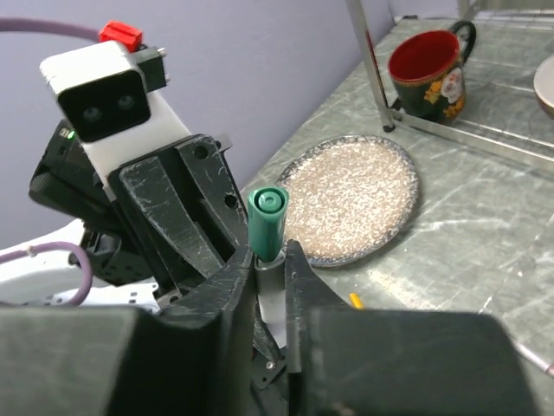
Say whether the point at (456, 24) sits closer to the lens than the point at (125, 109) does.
No.
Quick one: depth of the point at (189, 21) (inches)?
22.9 inches.
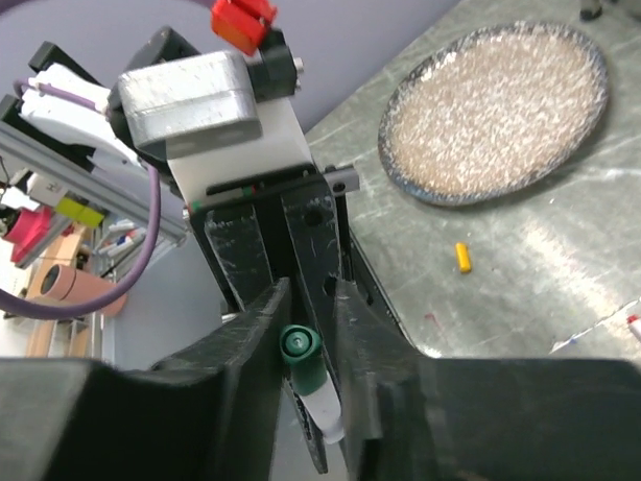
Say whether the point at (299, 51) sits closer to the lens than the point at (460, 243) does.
No.
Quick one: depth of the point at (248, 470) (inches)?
3.1 inches.
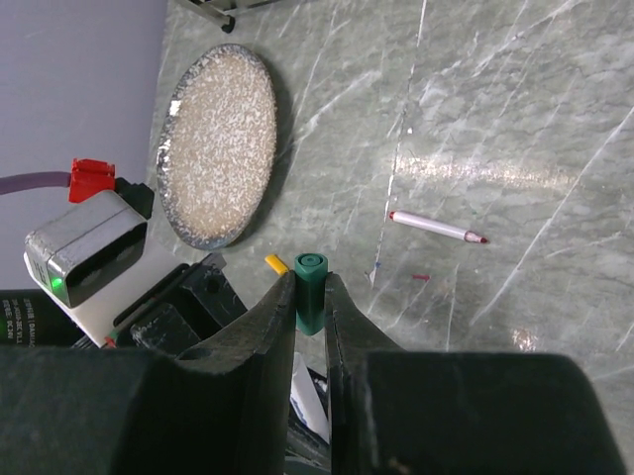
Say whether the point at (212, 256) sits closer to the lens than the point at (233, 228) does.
Yes.
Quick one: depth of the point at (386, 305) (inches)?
14.1 inches.
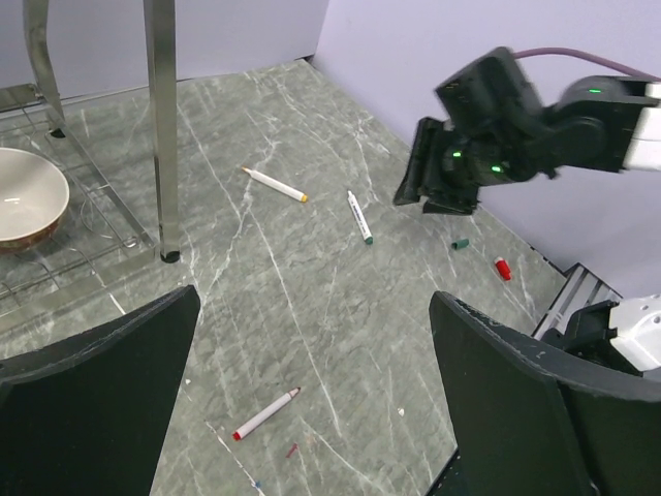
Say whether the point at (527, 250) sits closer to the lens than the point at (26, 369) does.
No.
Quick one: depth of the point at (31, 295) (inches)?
16.9 inches.
